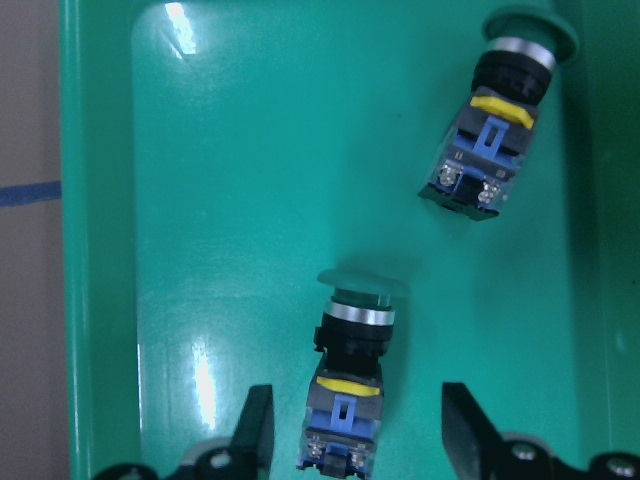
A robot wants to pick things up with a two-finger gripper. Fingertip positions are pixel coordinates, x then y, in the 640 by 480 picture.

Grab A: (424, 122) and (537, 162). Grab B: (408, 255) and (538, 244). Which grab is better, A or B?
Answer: A

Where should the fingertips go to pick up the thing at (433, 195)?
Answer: [[413, 140], [530, 187]]

